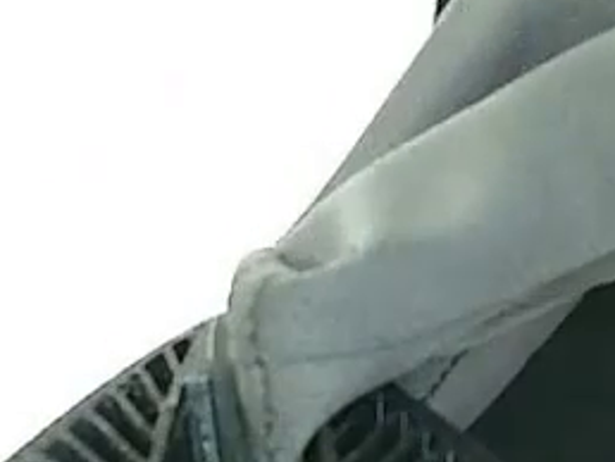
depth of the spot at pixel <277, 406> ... 120 mm
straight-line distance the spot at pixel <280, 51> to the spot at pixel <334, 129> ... 17 mm
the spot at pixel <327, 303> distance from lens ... 122 mm
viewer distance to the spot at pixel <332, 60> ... 179 mm
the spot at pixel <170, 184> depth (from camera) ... 189 mm
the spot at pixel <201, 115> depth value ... 183 mm
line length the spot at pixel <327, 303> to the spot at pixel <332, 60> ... 67 mm
